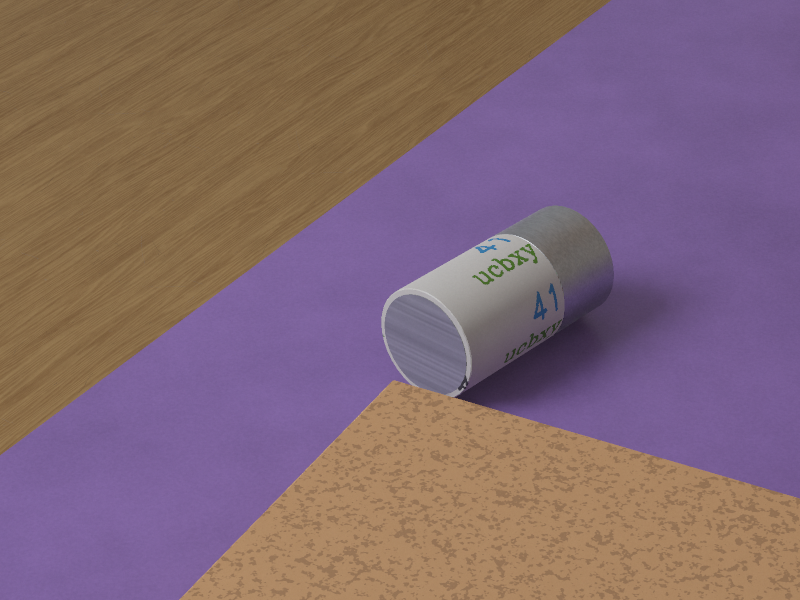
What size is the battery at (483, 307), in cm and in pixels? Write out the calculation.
Physical size ≈ 5.5 cm
Edge pixels: (394, 364), (599, 234)
Apparent size = √((599 - 394)² + (364 - 234)²) = 243 px
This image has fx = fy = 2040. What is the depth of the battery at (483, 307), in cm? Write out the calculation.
Depth = focal length × physical size / apparent size = 2040 × 5.5 / 243 = 46.2 cm
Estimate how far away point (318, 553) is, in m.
0.359
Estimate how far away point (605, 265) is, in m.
0.457
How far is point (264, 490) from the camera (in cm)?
41.4
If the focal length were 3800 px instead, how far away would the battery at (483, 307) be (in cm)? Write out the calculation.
Depth = focal length × physical size / apparent size = 3800 × 5.5 / 243 = 86.0 cm
